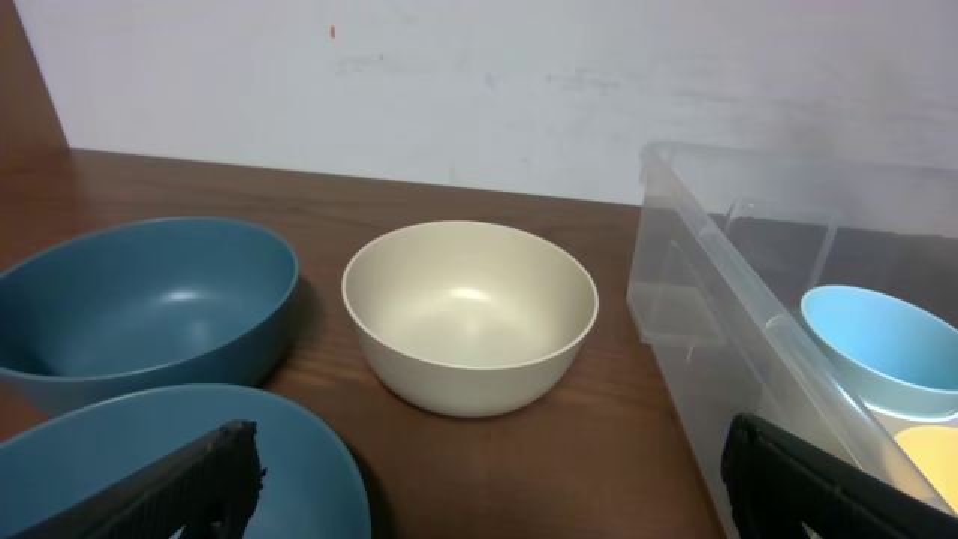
**How wide is the cream bowl, so I know how far to open the claw? [millimeters] Roughly is fine.**
155 millimetres

**So how far away from us is the cream bowl in this picture? [millimeters] Roughly is fine.**
399 millimetres

